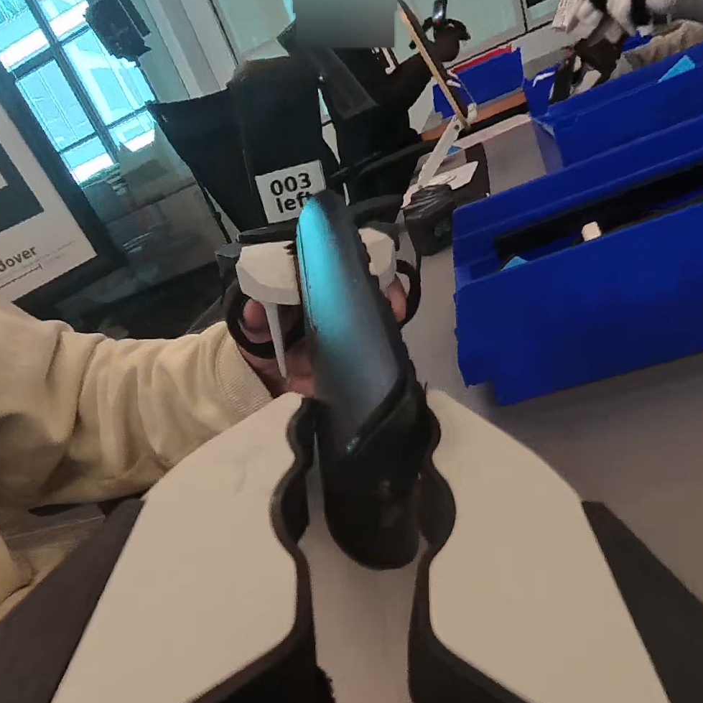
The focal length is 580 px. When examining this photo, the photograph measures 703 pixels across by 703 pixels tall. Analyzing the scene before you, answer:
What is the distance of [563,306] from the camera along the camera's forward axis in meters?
0.38

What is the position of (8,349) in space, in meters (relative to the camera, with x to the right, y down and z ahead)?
(-0.272, 0.006, 0.473)

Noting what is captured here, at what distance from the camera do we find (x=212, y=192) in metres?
1.27

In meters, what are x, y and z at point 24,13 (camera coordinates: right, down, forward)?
(-2.301, -2.280, 4.617)

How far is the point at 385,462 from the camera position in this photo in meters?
0.11

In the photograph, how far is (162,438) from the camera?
0.47 m

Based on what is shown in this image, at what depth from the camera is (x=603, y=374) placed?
400mm

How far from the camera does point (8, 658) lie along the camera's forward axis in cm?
6.4

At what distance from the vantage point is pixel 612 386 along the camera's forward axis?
392 millimetres

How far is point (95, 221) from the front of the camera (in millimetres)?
752

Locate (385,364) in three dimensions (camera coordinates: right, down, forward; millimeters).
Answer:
(7, 4, 114)

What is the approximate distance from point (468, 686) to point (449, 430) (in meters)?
0.05

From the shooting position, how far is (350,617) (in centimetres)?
29.3
